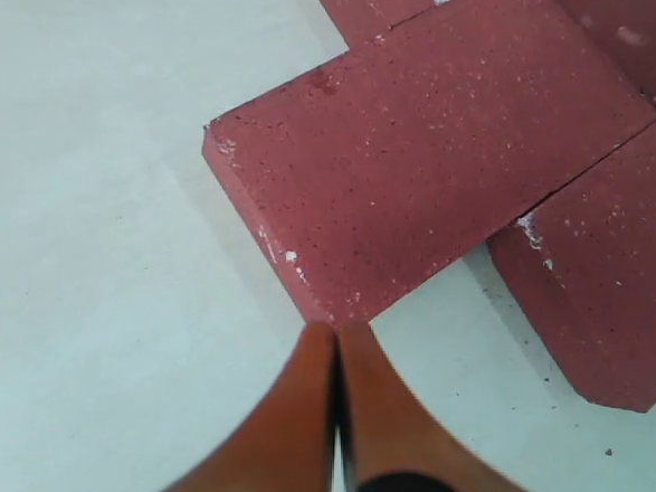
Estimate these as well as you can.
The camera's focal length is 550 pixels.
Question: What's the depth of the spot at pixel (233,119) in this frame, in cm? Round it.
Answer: around 26 cm

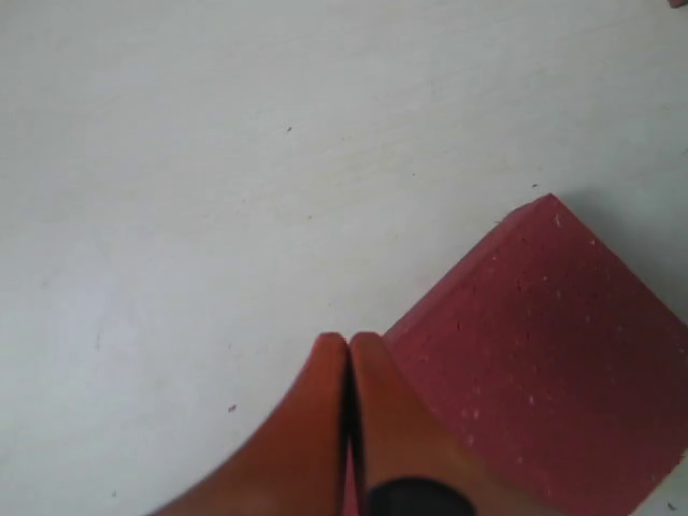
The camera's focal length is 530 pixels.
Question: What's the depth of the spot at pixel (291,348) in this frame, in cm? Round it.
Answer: around 28 cm

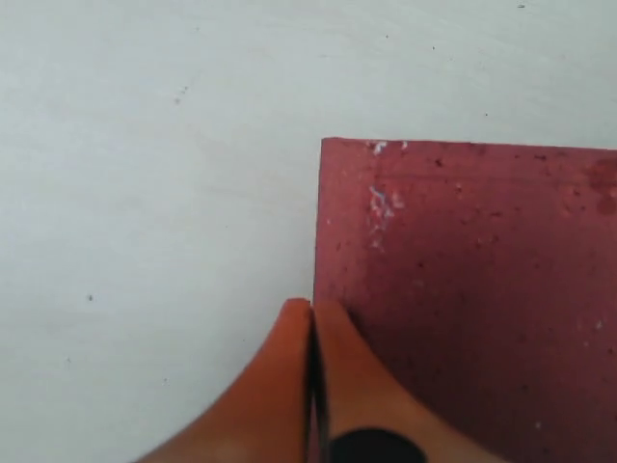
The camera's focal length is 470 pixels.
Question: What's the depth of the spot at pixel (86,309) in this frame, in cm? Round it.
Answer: around 17 cm

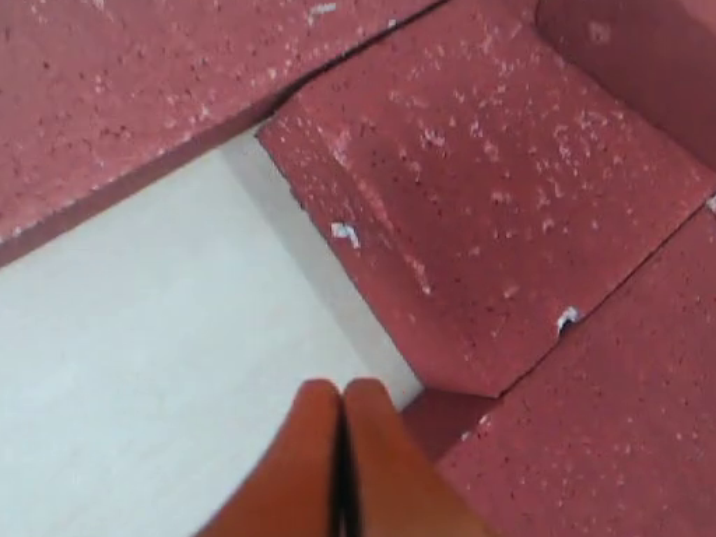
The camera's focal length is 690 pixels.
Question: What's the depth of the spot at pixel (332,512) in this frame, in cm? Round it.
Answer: around 8 cm

